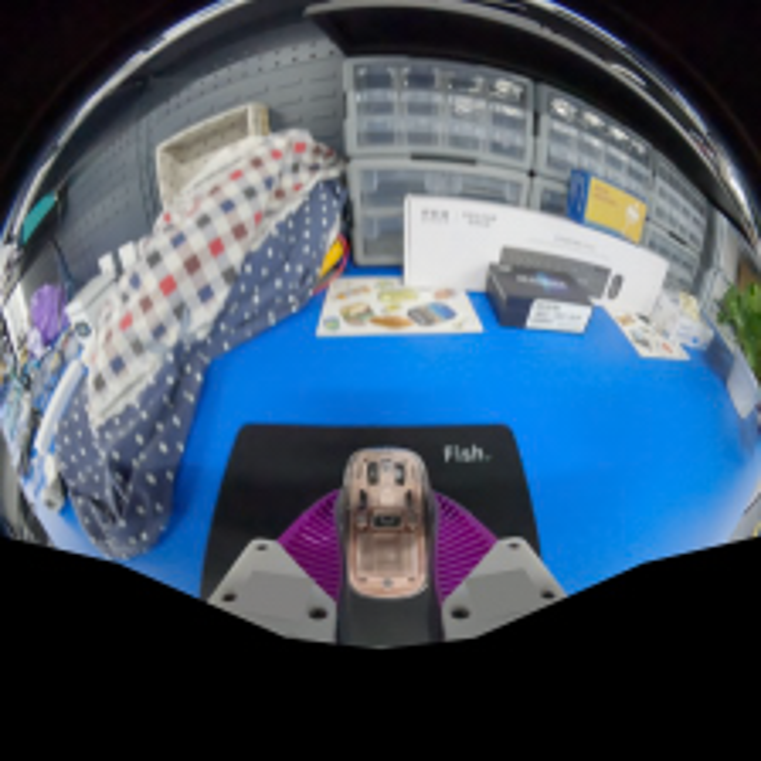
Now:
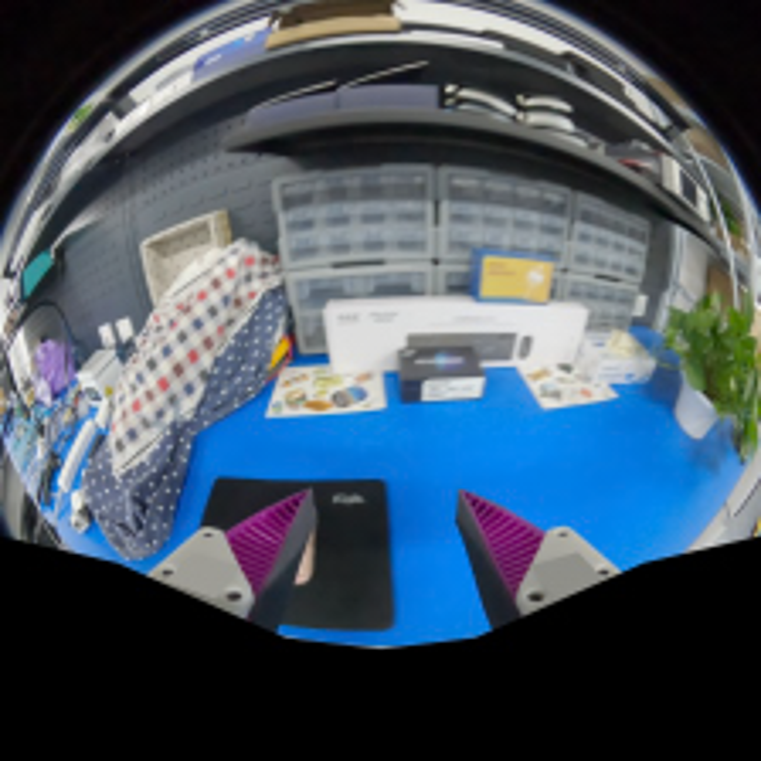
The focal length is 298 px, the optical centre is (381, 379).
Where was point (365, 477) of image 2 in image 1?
[477, 421]
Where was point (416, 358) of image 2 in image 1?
[515, 274]
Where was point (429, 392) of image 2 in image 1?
[535, 316]
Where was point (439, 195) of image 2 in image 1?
[539, 108]
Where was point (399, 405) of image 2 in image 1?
[497, 329]
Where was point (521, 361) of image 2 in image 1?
[609, 302]
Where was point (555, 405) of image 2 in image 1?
[648, 355]
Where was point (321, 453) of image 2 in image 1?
[407, 385]
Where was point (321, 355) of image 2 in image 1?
[384, 266]
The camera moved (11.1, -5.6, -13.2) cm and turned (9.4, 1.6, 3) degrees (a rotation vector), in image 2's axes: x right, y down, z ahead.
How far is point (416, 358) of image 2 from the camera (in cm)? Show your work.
Same point in image 1: (515, 274)
Lens distortion: too large to triangulate
Depth ≈ 52.8 cm
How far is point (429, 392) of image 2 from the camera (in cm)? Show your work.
Same point in image 1: (535, 316)
Lens distortion: too large to triangulate
Depth ≈ 50.0 cm
